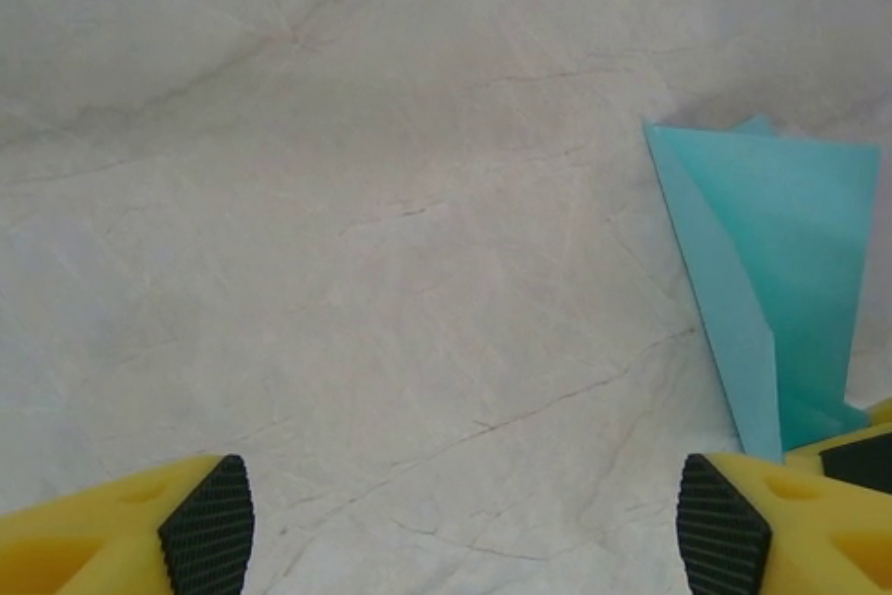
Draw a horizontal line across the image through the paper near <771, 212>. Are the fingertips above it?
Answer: no
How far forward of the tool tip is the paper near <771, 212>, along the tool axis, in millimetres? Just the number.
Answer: 209
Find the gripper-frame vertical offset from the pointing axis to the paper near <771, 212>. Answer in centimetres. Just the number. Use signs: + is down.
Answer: 6.0
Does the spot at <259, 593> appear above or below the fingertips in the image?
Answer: below
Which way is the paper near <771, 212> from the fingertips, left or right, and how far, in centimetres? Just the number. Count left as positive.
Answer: -13.4
